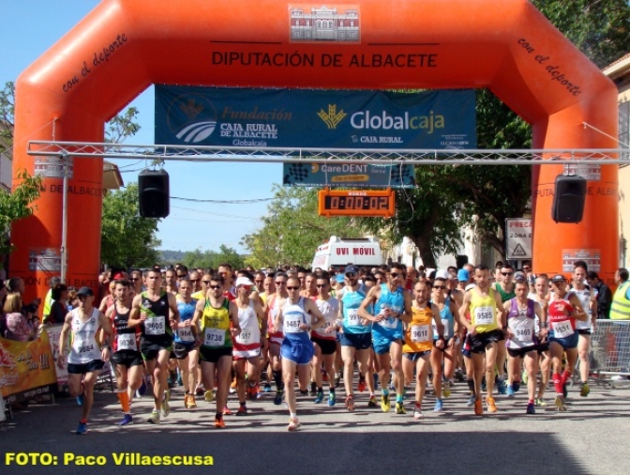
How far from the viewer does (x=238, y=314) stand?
11.1 m

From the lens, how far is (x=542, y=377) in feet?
38.2

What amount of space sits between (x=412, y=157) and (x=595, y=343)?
5052mm

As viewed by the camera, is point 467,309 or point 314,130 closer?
point 467,309

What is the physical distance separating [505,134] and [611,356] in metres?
12.6

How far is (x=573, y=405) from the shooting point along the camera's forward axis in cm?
1160

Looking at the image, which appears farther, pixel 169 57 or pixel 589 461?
pixel 169 57

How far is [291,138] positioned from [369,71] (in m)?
1.88

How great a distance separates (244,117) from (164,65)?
171 centimetres

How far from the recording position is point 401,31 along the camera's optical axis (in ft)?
48.0

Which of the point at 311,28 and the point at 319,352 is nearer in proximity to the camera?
the point at 319,352

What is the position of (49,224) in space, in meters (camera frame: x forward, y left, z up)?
(14.48, 4.51, 0.21)

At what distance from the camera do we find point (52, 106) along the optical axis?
14453 mm

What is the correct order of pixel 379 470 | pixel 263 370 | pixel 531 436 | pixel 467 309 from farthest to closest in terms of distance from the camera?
1. pixel 263 370
2. pixel 467 309
3. pixel 531 436
4. pixel 379 470

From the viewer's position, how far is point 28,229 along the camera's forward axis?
14500 mm

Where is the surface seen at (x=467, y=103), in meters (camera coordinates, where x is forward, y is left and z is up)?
(15.85, -2.83, 2.48)

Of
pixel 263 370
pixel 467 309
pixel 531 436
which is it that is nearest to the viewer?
pixel 531 436

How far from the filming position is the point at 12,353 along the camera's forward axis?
10.9 metres

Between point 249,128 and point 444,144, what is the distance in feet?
11.9

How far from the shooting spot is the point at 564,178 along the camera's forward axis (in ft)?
47.2

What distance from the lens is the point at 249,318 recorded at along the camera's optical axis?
443 inches

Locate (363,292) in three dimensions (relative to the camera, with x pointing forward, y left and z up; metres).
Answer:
(12.19, -0.69, -0.78)

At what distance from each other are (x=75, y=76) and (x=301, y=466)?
357 inches
